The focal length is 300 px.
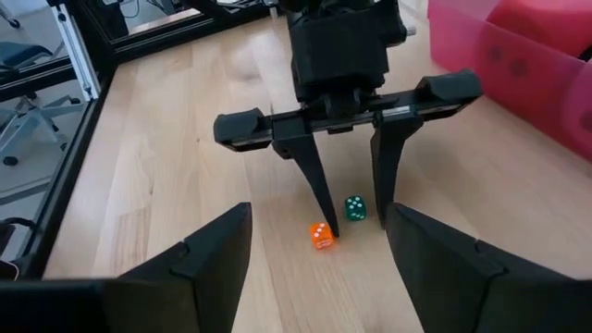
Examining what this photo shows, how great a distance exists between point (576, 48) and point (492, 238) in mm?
146

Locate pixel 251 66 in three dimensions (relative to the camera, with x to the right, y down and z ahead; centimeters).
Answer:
(-6.2, -14.0, 42.8)

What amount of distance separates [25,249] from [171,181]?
0.454ft

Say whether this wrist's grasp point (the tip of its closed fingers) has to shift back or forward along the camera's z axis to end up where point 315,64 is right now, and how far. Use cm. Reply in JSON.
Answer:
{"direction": "forward", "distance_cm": 5.0}

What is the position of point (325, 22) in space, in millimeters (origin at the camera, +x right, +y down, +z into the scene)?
(16, -72, 153)

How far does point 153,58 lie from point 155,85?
109mm

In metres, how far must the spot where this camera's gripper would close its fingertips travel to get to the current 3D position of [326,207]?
0.10

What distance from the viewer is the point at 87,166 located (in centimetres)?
34.8

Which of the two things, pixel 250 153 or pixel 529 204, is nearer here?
pixel 529 204

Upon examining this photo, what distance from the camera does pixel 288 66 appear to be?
1.332 feet

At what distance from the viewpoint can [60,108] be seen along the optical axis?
2.16 metres

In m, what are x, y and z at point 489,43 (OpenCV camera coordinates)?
(0.168, -0.104, 0.257)

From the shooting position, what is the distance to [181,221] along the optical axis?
0.26 metres

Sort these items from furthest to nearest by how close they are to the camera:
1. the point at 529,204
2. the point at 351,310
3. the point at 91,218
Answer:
1. the point at 91,218
2. the point at 529,204
3. the point at 351,310

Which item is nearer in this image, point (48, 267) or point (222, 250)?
point (222, 250)

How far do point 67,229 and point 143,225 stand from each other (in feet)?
0.28

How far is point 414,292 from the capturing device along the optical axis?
0.286ft

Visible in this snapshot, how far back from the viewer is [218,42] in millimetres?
513

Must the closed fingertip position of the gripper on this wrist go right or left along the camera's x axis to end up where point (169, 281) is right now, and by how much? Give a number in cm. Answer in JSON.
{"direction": "left", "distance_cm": 3.4}

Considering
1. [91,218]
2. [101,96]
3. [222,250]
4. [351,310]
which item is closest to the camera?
[222,250]

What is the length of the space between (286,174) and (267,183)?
0.02m

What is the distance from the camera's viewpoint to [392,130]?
0.666 feet

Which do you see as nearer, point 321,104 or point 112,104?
point 321,104

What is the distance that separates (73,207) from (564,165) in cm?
43.5

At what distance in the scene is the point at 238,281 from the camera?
88 millimetres

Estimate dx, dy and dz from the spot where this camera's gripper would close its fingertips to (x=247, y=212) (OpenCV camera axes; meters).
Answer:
(-0.026, -0.003, -0.013)

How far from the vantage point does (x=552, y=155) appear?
0.23m
